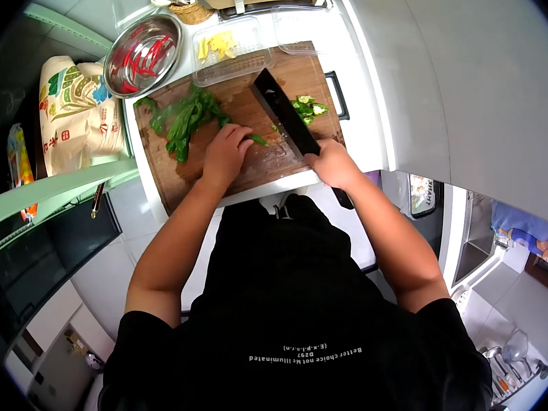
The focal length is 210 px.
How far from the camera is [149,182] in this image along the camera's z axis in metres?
0.447

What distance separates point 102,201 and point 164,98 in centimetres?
106.1

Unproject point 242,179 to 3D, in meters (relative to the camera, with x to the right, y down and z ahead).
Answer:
(-0.068, -0.055, 0.446)

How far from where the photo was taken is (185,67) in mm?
384

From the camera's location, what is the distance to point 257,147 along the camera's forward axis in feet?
1.403

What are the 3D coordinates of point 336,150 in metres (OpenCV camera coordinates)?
(0.101, -0.090, 0.325)

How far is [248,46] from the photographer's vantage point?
376mm

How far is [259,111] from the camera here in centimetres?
40.5

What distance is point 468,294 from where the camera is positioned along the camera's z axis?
605mm

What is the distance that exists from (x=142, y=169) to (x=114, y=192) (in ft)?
3.753

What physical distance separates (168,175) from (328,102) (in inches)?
15.24

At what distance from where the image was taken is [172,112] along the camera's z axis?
14.21 inches

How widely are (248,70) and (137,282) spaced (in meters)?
0.423

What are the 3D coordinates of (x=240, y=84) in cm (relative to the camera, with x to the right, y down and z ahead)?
(-7.4, -25.4, 38.7)

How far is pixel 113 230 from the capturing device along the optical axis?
1.044 meters

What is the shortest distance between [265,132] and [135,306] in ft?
1.281

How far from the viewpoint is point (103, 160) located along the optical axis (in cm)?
44.8
